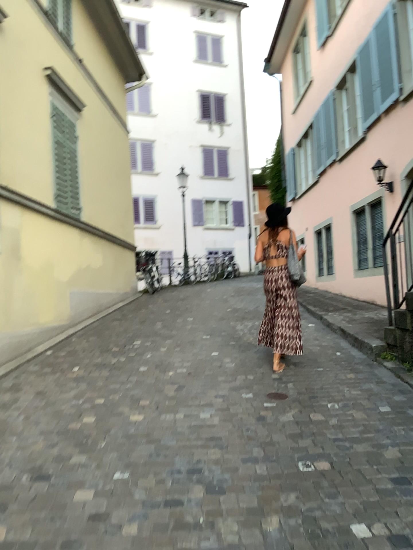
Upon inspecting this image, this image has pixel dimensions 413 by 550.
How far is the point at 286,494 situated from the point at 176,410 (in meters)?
1.32

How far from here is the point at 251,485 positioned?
250 centimetres

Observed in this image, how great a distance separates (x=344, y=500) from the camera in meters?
2.35

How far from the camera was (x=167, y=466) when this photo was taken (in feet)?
8.90

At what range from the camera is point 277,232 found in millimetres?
4684

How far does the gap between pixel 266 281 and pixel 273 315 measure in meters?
0.36

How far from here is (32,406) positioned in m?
3.71

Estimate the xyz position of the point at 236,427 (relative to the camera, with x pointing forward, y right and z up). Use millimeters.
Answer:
(3229, 217, -1112)

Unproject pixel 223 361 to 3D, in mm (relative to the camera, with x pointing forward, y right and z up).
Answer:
(4867, 191, -972)

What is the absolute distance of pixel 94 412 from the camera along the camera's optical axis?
353 centimetres

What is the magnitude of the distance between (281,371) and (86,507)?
2501mm

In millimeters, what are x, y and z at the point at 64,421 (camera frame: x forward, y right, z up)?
(3387, -1037, -1119)

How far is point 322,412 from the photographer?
3.45 m

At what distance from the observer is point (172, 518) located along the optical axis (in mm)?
2230

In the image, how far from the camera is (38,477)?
2609 millimetres

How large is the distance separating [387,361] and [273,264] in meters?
1.49

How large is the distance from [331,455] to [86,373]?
2560 mm
